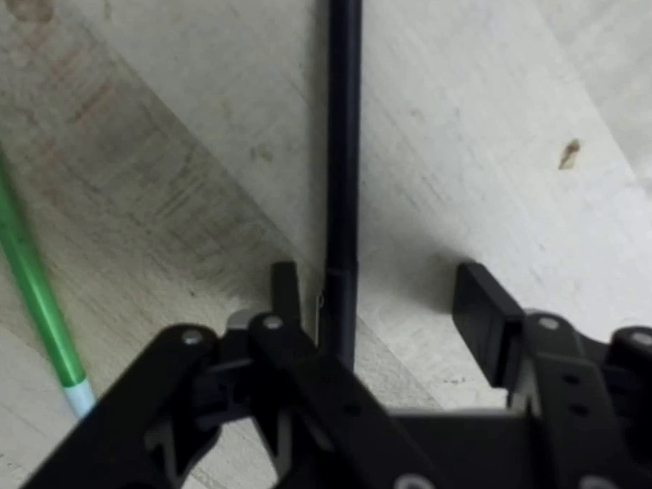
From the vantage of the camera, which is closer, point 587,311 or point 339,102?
point 339,102

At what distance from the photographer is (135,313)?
167mm

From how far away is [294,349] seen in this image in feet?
0.37

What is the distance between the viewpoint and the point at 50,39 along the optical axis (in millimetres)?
132

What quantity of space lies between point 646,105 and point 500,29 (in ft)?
0.16

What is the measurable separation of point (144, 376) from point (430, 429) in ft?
0.18

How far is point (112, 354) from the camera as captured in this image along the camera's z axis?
173mm

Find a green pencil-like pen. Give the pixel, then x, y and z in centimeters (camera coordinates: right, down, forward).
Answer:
(2, 205), at (-9.2, -1.1, 14.3)

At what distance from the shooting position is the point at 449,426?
0.10 meters

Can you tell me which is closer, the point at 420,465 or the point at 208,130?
the point at 420,465

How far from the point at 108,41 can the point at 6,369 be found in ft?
0.38

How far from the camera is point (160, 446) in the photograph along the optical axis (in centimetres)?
8.9

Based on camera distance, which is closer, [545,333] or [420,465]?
[420,465]

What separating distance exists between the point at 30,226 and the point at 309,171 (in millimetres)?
86

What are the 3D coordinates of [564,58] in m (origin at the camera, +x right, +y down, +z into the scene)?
(0.063, -0.050, 0.146)

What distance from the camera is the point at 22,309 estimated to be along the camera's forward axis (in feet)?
0.54

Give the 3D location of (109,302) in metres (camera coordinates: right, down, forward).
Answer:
(-0.070, 0.019, 0.165)

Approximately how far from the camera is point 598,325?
183 mm

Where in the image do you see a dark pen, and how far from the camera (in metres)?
(344,141), 0.142 metres
